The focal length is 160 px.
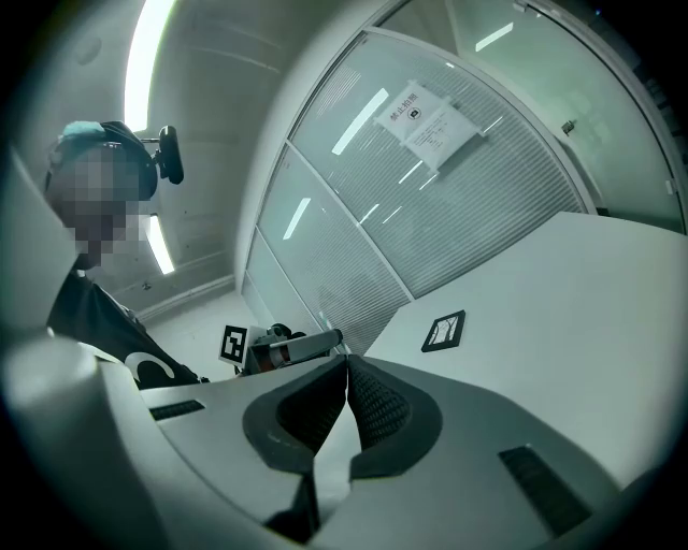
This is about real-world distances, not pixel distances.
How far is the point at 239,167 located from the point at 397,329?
254.1 centimetres

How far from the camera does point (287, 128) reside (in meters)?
1.058

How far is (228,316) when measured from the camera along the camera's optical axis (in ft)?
9.443

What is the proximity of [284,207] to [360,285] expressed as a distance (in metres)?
1.016

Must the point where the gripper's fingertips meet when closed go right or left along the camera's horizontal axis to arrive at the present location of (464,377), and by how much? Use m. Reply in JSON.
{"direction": "right", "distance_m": 0.236}

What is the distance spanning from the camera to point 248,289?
2724 mm

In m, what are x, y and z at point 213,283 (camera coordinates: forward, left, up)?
(2.702, 2.641, -0.170)

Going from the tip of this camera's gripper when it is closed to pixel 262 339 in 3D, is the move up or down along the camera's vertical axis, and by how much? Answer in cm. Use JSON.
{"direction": "down", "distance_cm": 4.7}

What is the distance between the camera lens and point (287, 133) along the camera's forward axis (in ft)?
3.506

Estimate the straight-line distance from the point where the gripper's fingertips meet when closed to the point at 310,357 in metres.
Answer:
0.123

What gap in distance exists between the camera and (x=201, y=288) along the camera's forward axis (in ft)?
8.285

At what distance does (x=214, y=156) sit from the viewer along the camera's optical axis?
1536mm

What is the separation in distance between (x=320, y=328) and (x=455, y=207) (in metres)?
1.591

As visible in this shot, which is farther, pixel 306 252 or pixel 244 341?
pixel 306 252

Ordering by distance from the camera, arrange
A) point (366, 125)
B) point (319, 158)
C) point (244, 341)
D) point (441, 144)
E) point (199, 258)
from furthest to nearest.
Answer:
point (199, 258) → point (319, 158) → point (366, 125) → point (441, 144) → point (244, 341)

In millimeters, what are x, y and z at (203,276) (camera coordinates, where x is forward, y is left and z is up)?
(2832, 3062, -46)

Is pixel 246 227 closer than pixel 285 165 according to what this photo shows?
No

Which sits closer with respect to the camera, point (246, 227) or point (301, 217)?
point (301, 217)

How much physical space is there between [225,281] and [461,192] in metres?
3.866

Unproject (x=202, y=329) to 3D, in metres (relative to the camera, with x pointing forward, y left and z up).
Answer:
(2.520, 2.859, -1.091)

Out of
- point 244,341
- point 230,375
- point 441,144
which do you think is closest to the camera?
point 244,341

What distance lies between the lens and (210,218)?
2.237 metres

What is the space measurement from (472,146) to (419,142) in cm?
25.8

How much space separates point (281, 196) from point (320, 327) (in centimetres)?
139.0

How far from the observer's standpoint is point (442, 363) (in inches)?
12.81

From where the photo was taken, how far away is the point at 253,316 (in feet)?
10.149

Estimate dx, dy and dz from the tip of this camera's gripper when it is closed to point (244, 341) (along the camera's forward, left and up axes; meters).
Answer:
(0.094, 0.139, -0.042)
